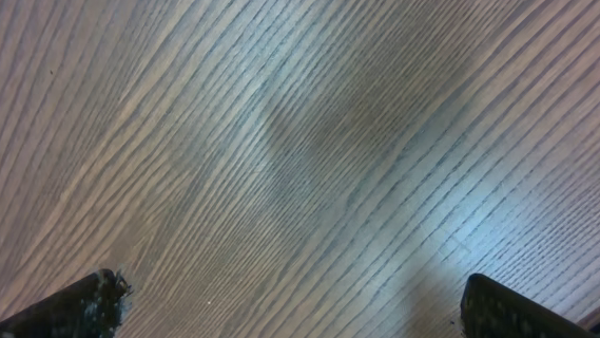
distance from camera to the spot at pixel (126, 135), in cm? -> 24.2 cm.
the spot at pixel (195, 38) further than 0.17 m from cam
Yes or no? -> Yes.
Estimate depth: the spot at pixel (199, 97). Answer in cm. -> 23.0 cm.
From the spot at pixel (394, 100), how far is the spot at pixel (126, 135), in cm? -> 18.8 cm.
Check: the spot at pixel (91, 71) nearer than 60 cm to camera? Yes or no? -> Yes.
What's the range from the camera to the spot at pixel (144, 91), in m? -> 0.232 m.
